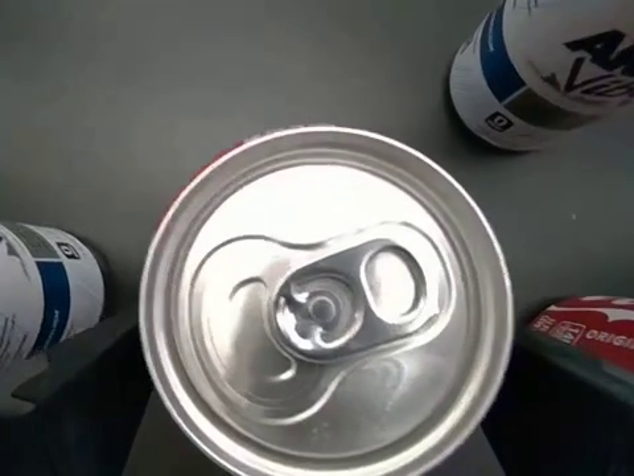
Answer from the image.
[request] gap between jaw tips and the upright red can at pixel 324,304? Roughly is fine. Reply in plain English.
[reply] The gap from the gripper tips to the upright red can at pixel 324,304 is around 0.04 m.
